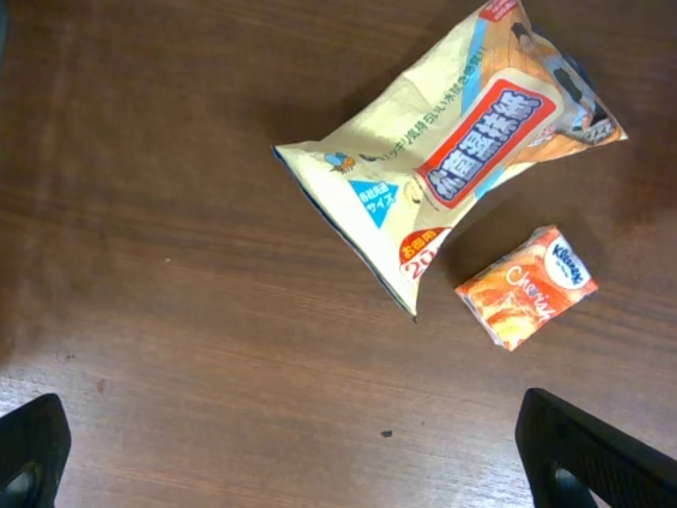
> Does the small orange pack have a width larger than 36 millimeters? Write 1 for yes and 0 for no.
1
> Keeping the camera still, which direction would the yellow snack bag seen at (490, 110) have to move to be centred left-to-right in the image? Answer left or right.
left
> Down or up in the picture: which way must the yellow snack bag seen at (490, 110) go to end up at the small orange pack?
down
